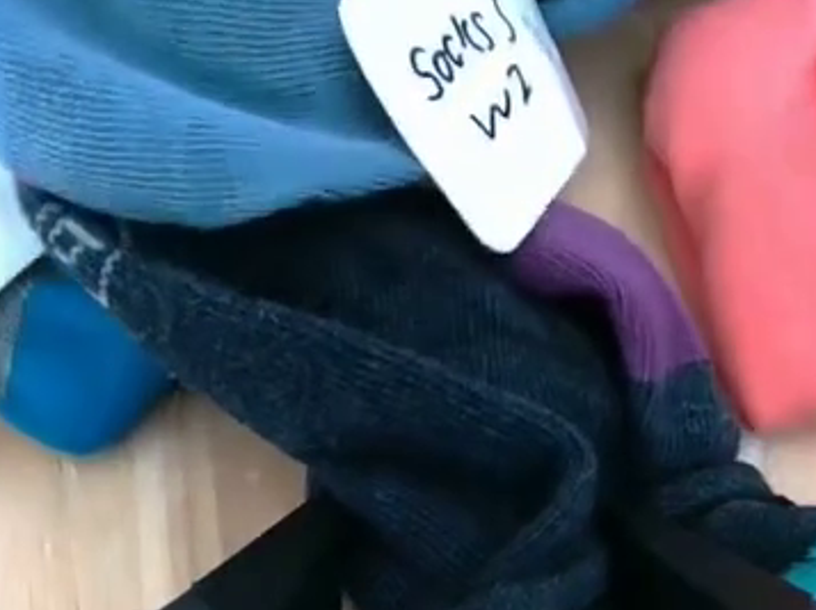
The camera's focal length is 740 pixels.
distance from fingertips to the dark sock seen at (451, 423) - 26 millimeters
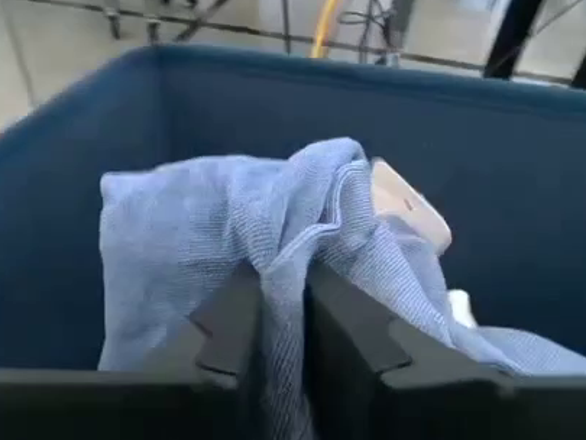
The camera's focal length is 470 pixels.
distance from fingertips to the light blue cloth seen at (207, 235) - 20 millimeters
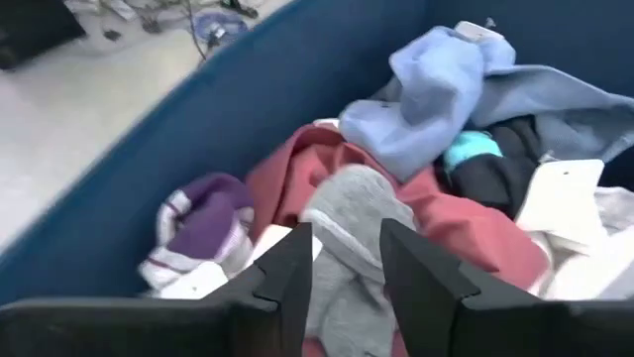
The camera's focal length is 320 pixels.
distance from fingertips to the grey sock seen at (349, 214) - 54 millimeters
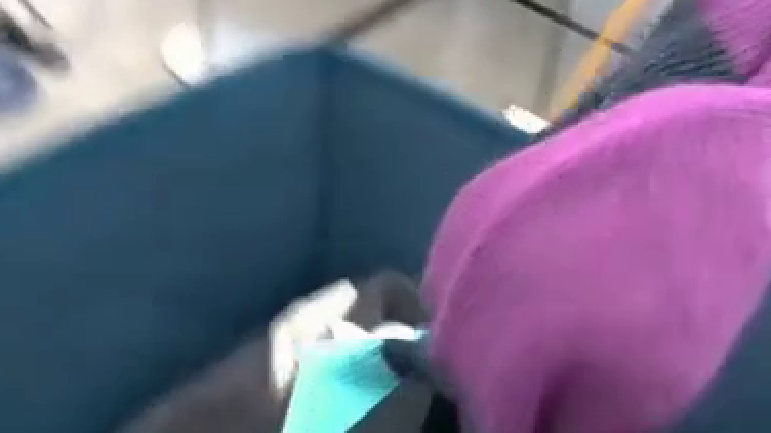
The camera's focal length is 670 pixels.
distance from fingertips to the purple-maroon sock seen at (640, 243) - 49 millimeters
